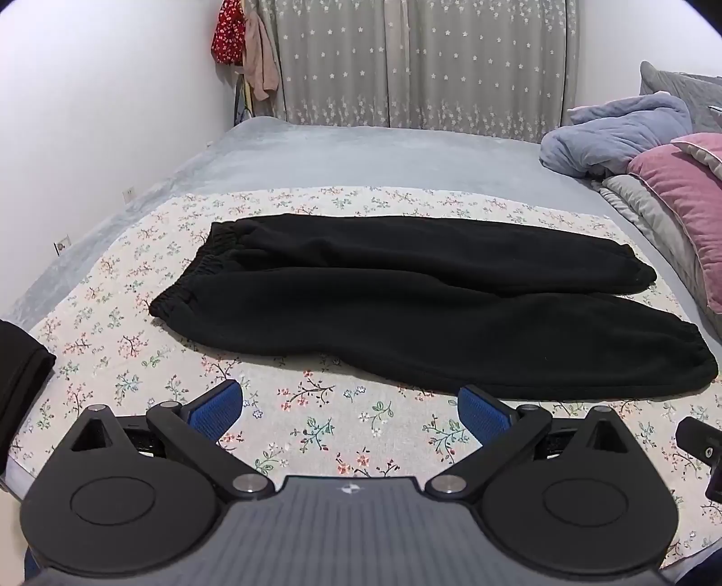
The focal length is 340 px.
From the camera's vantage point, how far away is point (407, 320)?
39.5cm

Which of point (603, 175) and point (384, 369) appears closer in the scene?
point (384, 369)

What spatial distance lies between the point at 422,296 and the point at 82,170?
5.123 feet

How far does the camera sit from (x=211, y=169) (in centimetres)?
98.1

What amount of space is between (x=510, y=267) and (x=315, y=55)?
2.250 metres

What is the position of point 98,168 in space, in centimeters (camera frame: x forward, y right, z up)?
(115.2, -117.9, 65.4)

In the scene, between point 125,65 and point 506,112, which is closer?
point 125,65

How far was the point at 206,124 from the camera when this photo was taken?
188.7 cm

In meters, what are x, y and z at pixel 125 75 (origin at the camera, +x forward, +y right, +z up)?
(1.107, -1.134, 1.174)

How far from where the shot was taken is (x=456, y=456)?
273 millimetres

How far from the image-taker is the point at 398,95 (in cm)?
193.5

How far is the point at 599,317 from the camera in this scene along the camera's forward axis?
0.376 metres

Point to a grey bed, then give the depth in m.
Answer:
(361, 153), 0.984 m

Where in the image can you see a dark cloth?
(18, 370)

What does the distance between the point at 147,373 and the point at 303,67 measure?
7.784ft

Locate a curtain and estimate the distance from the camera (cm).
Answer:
[420,59], 178.8 cm

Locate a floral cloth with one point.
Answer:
(316,428)

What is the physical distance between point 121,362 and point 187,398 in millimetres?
132

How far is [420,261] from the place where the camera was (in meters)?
0.450

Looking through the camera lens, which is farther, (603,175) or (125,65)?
(125,65)

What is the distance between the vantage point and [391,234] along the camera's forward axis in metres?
0.522
